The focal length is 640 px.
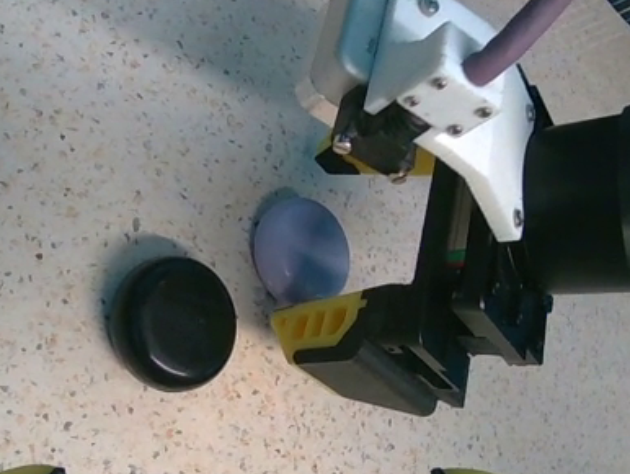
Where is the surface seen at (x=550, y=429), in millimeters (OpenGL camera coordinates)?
(155, -127, -435)

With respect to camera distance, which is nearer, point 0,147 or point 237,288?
point 0,147

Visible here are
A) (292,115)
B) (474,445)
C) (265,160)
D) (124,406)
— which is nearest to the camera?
(124,406)

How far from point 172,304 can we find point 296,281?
0.070 m

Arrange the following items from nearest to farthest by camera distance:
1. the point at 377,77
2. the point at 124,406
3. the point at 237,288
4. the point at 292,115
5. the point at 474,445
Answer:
1. the point at 377,77
2. the point at 124,406
3. the point at 237,288
4. the point at 292,115
5. the point at 474,445

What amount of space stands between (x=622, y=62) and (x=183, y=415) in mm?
657

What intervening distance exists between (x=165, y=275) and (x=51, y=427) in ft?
0.207

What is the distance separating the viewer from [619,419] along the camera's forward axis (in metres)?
0.516

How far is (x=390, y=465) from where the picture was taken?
312 mm

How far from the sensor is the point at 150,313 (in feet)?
0.690

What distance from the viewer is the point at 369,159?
0.595 ft

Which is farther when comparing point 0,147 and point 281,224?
point 281,224

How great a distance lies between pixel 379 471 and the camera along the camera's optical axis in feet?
1.000

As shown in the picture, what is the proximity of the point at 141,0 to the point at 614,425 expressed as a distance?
45.7 cm

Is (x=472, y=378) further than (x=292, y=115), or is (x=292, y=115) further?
(x=472, y=378)

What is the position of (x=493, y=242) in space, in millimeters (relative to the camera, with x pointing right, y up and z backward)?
(53, -2, -200)

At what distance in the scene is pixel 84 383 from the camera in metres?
0.207

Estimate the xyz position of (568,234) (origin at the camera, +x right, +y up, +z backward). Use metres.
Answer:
(0.075, 0.000, -0.200)

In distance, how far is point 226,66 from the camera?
0.290 m

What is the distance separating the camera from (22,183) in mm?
207

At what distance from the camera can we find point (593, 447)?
0.474 meters

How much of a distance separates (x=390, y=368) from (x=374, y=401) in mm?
28

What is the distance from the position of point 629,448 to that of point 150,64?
0.468m
